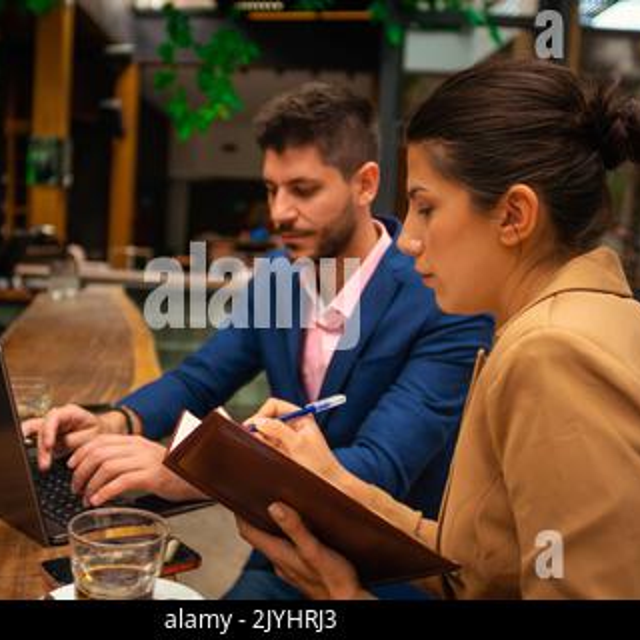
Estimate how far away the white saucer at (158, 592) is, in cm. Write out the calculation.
Edge pixels: (46, 596), (202, 595)
True span ≈ 16.3 cm
Span in the image = √((202 - 46)² + (596 - 595)²) = 156 px
Focal length ≈ 840 px
Distance from the camera = focal length · true span / span in the image = 840 · 16.3 / 156 = 87.8 cm
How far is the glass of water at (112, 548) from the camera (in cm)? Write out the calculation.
Edge pixels: (68, 539), (168, 539)
True span ≈ 10.1 cm
Span in the image = 168 - 68 = 100 px
Distance from the camera = focal length · true span / span in the image = 840 · 10.1 / 100 = 84.8 cm
